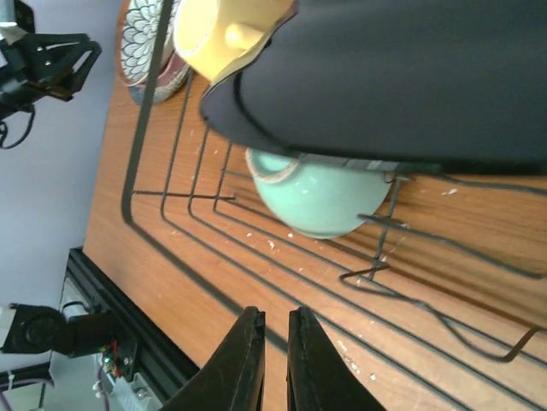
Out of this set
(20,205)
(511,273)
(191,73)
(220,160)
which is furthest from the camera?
(20,205)

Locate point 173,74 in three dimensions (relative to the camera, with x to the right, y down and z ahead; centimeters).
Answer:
(-13.9, -18.1, 46.5)

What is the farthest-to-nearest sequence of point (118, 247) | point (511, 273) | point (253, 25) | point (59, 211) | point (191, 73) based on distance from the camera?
point (59, 211), point (118, 247), point (191, 73), point (253, 25), point (511, 273)

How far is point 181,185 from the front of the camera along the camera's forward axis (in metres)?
0.46

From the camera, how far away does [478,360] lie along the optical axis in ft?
0.66

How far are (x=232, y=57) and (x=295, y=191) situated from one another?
10.6 centimetres

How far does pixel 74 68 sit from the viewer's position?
0.49 meters

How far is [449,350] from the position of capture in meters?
0.21

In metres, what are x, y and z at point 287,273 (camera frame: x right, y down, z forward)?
(0.014, 0.065, 0.315)

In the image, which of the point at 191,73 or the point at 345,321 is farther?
the point at 191,73

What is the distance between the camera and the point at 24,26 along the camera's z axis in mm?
465

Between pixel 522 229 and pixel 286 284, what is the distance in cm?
19.0

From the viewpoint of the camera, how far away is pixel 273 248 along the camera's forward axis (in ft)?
1.08

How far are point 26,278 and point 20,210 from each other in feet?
0.51

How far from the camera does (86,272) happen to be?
0.67 meters

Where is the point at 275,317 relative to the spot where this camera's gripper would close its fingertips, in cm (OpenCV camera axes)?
(0.1, 7.5, 22.4)

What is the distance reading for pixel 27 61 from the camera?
0.45m

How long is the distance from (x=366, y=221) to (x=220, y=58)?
0.16 metres

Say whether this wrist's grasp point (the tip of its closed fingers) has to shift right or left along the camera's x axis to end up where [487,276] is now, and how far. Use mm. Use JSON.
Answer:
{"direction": "right", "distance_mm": 130}

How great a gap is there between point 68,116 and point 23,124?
3.31 inches

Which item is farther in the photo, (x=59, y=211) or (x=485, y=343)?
(x=59, y=211)

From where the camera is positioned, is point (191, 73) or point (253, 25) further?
point (191, 73)

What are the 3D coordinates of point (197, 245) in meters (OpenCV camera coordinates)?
(-0.095, 0.052, 0.422)

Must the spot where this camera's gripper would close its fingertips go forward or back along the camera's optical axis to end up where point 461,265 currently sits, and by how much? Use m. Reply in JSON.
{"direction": "forward", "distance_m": 0.118}

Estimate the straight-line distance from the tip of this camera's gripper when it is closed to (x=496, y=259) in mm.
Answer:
171

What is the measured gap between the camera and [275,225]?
33.2 centimetres

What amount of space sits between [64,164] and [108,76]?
219mm
